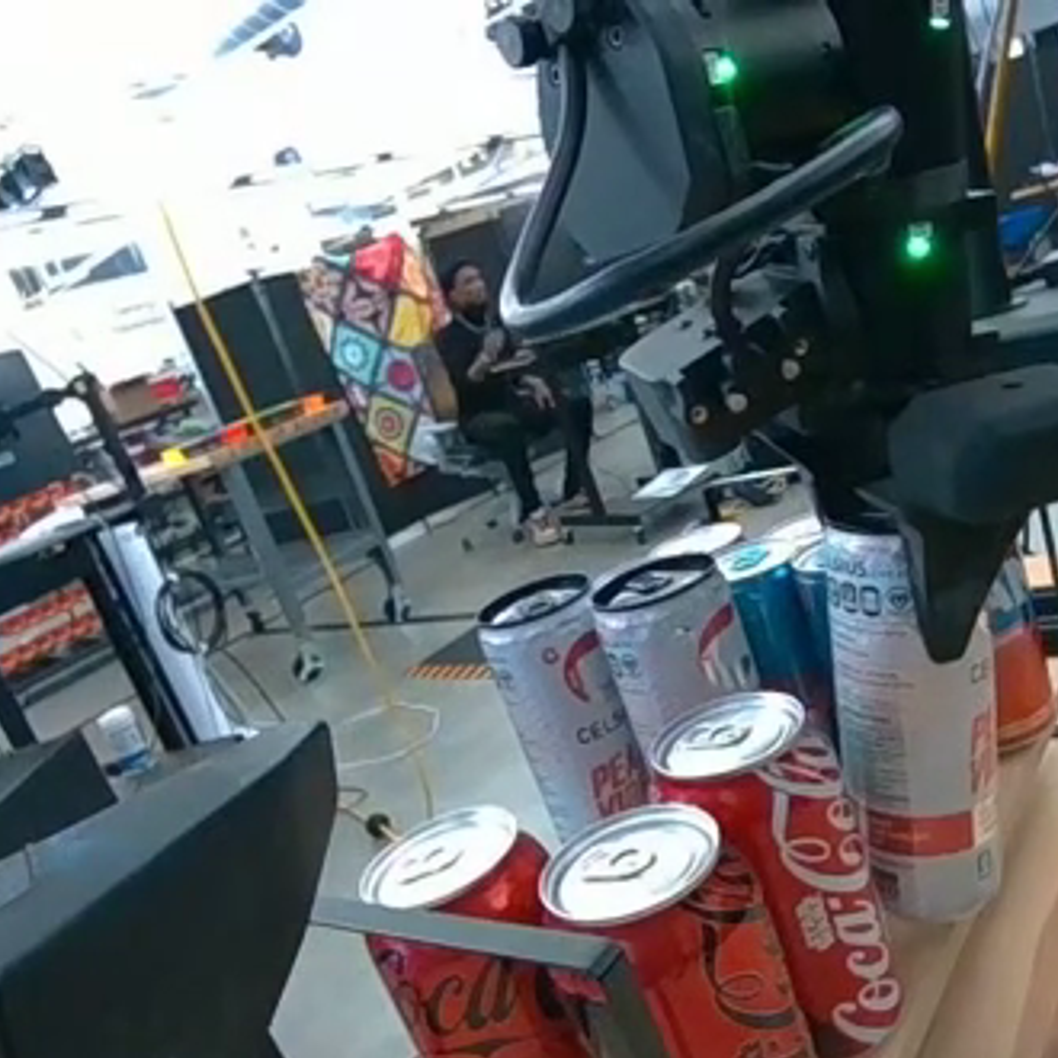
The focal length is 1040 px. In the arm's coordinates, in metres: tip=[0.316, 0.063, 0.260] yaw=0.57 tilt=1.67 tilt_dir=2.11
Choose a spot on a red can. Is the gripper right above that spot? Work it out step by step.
Red can: pixel (745, 764)
Where the gripper would land: below the picture
Gap right in the picture: about 0.002 m
Gap up in the picture: about 0.202 m
Picture right, in the arm's axes = (cos(yaw), sin(yaw)) = (cos(0.57), sin(0.57)) = (0.842, 0.540)
Picture up, in the arm's axes = (-sin(yaw), cos(yaw)) = (-0.540, 0.842)
Move = gap right * picture right + gap up * picture up = 0.002 * (0.842, 0.540) + 0.202 * (-0.540, 0.842) = (-0.107, 0.171) m
New position = tip + move = (0.316, 0.063) + (-0.107, 0.171) = (0.209, 0.234) m
Length of the move = sqrt((-0.107)^2 + 0.171^2) = 0.202 m
Lined up (within 0.02 m)? 0.202 >= 0.02, so no
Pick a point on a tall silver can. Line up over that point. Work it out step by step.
Tall silver can: pixel (537, 639)
Where the gripper would land: below the picture
Gap right in the picture: about -0.068 m
Gap up in the picture: about 0.317 m
Picture right, in the arm's axes = (cos(yaw), sin(yaw)) = (cos(0.57), sin(0.57)) = (0.842, 0.540)
Picture up, in the arm's axes = (-sin(yaw), cos(yaw)) = (-0.540, 0.842)
Move = gap right * picture right + gap up * picture up = -0.068 * (0.842, 0.540) + 0.317 * (-0.540, 0.842) = (-0.228, 0.230) m
New position = tip + move = (0.316, 0.063) + (-0.228, 0.230) = (0.088, 0.293) m
Length of the move = sqrt((-0.228)^2 + 0.230^2) = 0.324 m
Already lined up (within 0.02 m)? 0.324 >= 0.02, so no
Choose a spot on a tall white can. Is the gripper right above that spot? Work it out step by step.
Tall white can: pixel (915, 710)
Where the gripper would land: below the picture
Gap right in the picture: about 0.065 m
Gap up in the picture: about 0.242 m
Picture right, in the arm's axes = (cos(yaw), sin(yaw)) = (cos(0.57), sin(0.57)) = (0.842, 0.540)
Picture up, in the arm's axes = (-sin(yaw), cos(yaw)) = (-0.540, 0.842)
Move = gap right * picture right + gap up * picture up = 0.065 * (0.842, 0.540) + 0.242 * (-0.540, 0.842) = (-0.076, 0.239) m
New position = tip + move = (0.316, 0.063) + (-0.076, 0.239) = (0.240, 0.302) m
Length of the move = sqrt((-0.076)^2 + 0.239^2) = 0.251 m
Lined up (within 0.02 m)? 0.251 >= 0.02, so no
